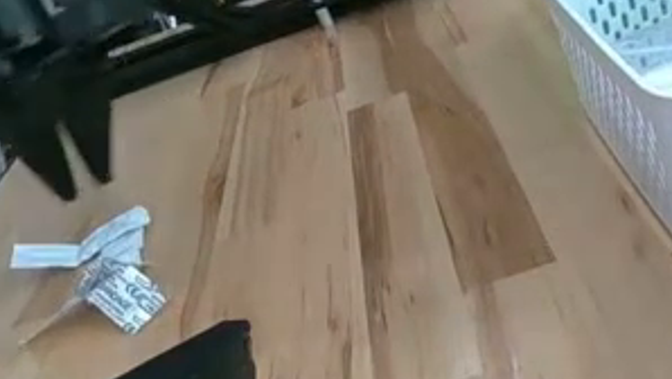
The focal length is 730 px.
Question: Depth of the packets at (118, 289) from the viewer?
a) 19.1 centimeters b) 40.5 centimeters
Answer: b

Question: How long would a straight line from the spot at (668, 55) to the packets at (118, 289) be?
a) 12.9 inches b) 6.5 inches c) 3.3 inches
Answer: a

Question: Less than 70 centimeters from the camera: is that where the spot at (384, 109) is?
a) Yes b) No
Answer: a

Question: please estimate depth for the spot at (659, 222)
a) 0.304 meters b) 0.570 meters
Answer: a

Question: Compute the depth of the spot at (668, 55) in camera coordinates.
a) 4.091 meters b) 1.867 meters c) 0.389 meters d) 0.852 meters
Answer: c

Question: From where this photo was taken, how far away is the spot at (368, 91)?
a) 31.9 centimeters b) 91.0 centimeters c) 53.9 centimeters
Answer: c

